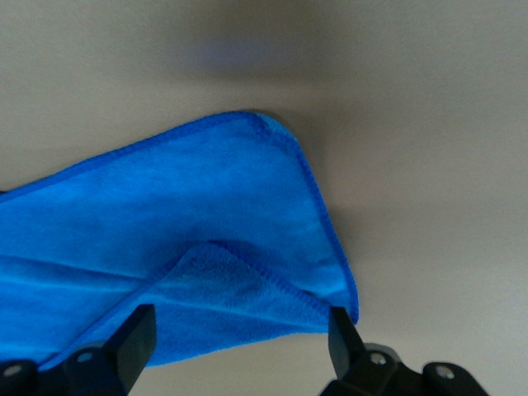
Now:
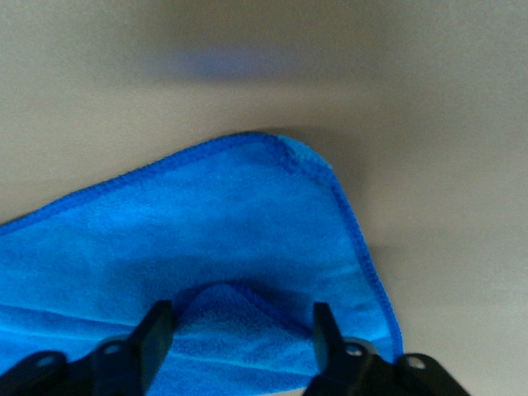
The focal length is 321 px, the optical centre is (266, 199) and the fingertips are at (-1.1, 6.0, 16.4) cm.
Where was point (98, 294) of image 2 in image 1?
[105, 246]
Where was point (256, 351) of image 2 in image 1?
[237, 295]
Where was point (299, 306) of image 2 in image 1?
[272, 261]
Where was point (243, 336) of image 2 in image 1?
[227, 282]
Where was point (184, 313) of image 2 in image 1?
[176, 265]
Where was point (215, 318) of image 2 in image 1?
[203, 267]
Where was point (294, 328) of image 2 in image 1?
[268, 275]
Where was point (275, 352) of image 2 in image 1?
[252, 297]
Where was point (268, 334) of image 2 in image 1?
[247, 279]
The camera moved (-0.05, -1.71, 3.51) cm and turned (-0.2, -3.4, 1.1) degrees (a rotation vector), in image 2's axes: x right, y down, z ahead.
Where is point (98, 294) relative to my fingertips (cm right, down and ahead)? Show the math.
Same point in image 1: (105, 246)
Lens distortion: small
Corrected for the turn = (105, 246) rotated by (0.2, 3.4, -1.1) degrees = (129, 246)
Parallax in y = 246 - 294 = -48 px
Pixels from centre = 246 - 199 = 47 px
Depth = (focal length * move down - pixels from centre * move ahead) / parallax = (321 * (-1.71) - 47 * 3.51) / (-48) = (-548.91 - 164.97) / (-48) = -713.88 / (-48) = 14.9 cm
Right of the camera = (x - centre x) * depth / focal length = (98 - 266) * 14.9 / 321 = -7.8 cm
Down from the camera = (y - centre y) * depth / focal length = (294 - 199) * 14.9 / 321 = 4.4 cm
From the fingertips = (right, down, depth) - fingertips = (-7.8, 4.4, 14.9) - (-1.1, 6.0, 16.4) = (-6.7, -1.6, -1.5) cm
Between the fingers? no
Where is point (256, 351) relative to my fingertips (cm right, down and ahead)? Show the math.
Same point in image 1: (237, 295)
Lens distortion: small
Corrected for the turn = (237, 295) rotated by (0.2, 3.4, -1.1) degrees = (258, 294)
Parallax in y = 294 - 351 = -57 px
Pixels from centre = 294 - 199 = 95 px
Depth = (focal length * move down - pixels from centre * move ahead) / parallax = (321 * (-1.71) - 95 * 3.51) / (-57) = (-548.91 - 333.45) / (-57) = -882.36 / (-57) = 15.5 cm
Right of the camera = (x - centre x) * depth / focal length = (256 - 266) * 15.5 / 321 = -0.5 cm
Down from the camera = (y - centre y) * depth / focal length = (351 - 199) * 15.5 / 321 = 7.3 cm
From the fingertips = (right, down, depth) - fingertips = (-0.5, 7.3, 15.5) - (-1.1, 6.0, 16.4) = (0.6, 1.3, -0.9) cm
Between the fingers? maybe
